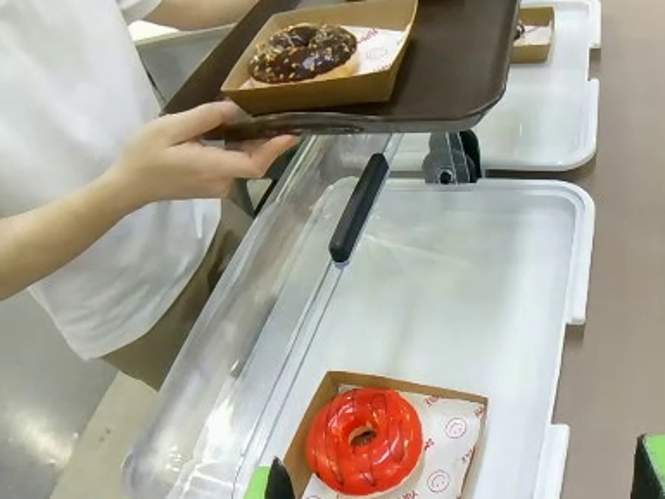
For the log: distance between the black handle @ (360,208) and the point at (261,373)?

Estimated: 239 millimetres.

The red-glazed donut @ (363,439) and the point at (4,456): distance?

Looks like 1820 millimetres.

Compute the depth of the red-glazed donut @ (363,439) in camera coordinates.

Approximately 471 millimetres.

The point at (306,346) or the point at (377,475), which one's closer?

The point at (377,475) is closer to the camera.

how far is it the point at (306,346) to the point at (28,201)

312 millimetres

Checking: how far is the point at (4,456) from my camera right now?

That's 1806 millimetres.

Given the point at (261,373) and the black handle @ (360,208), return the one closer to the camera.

The black handle @ (360,208).

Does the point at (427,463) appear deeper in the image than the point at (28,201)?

nope

